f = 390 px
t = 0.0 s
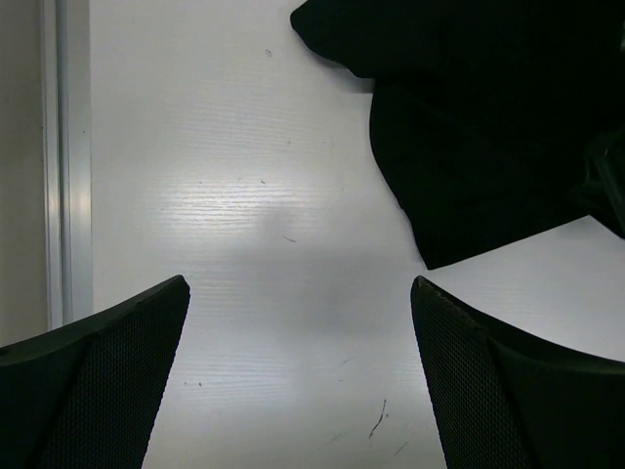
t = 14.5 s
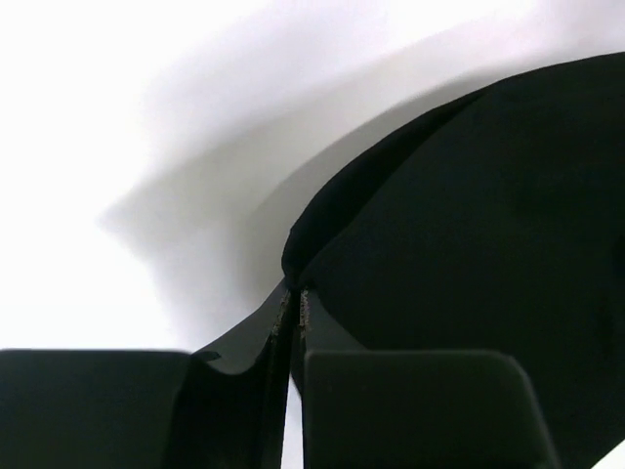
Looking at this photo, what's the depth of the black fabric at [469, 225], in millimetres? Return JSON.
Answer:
{"answer_mm": 204}
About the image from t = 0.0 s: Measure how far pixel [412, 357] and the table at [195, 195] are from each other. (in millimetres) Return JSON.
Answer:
{"answer_mm": 255}
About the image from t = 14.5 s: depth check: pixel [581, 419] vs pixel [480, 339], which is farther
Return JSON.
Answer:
{"answer": "pixel [581, 419]"}
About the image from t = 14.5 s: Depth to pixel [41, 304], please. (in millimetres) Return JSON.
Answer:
{"answer_mm": 186}
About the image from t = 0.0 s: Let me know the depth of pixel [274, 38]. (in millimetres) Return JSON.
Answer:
{"answer_mm": 344}
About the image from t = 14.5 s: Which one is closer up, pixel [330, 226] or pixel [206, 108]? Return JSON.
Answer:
{"answer": "pixel [330, 226]"}
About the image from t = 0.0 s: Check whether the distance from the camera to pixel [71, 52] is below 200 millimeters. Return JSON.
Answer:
{"answer": false}
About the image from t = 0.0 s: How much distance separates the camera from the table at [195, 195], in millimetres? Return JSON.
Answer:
{"answer_mm": 343}
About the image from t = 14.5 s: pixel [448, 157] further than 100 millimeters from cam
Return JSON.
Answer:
{"answer": true}
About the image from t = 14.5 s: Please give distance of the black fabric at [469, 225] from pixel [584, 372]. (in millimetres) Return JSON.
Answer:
{"answer_mm": 153}
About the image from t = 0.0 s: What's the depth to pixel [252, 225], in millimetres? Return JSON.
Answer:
{"answer_mm": 349}
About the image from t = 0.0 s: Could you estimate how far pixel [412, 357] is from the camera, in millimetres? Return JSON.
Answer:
{"answer_mm": 371}
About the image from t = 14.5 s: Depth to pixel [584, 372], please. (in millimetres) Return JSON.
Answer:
{"answer_mm": 260}
